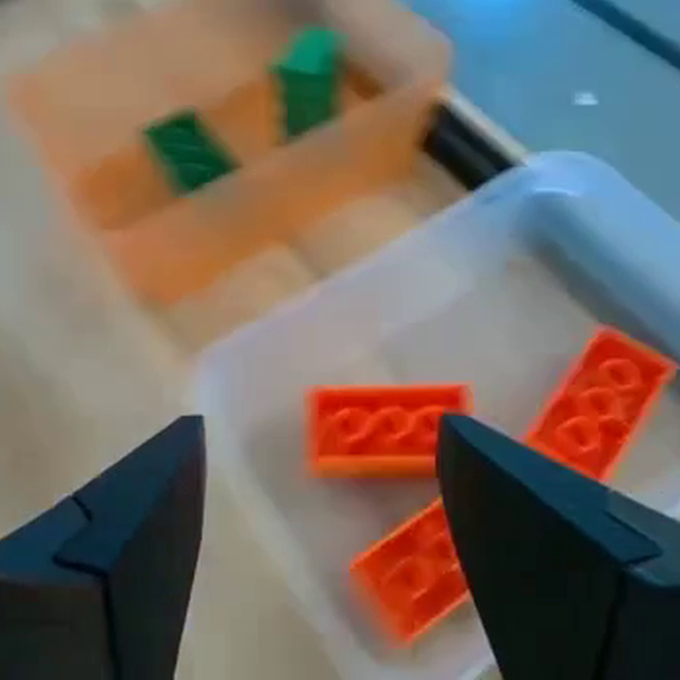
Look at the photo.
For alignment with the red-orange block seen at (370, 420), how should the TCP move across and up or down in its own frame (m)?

right 0.029, then down 0.064

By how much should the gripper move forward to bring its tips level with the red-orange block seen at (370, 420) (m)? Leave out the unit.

0.123

